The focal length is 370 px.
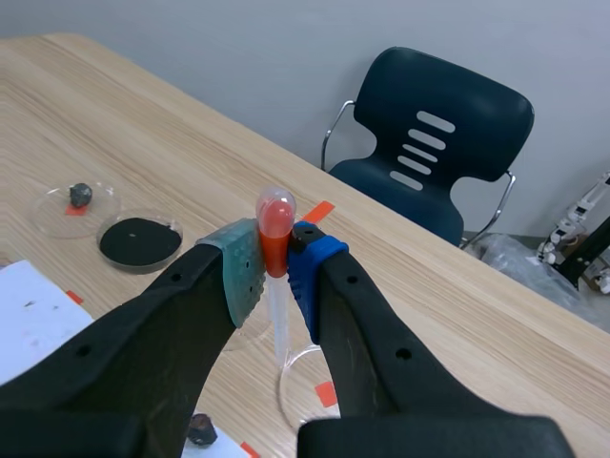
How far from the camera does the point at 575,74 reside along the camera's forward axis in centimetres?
117.5

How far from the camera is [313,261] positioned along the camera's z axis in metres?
0.093

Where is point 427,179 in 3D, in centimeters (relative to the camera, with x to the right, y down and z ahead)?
(35.8, -14.4, 114.5)

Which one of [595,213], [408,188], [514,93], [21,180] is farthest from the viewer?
[595,213]

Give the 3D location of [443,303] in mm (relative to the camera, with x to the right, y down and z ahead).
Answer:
(163, 95, 458)

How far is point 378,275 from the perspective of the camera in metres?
0.468

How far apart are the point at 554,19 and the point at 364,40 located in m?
0.544

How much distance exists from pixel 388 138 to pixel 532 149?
0.647 metres

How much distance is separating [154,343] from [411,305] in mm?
413

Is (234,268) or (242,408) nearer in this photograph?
(234,268)

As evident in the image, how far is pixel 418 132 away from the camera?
41.48 inches

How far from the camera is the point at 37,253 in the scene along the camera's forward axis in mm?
377

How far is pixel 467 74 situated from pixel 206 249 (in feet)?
3.380

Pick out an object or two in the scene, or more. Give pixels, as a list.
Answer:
- clear dropper (277,301)

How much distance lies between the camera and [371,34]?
102.3 cm

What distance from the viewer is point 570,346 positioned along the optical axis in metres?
0.453

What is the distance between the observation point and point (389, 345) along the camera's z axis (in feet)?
0.200

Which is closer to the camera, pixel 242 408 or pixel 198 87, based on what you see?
pixel 242 408
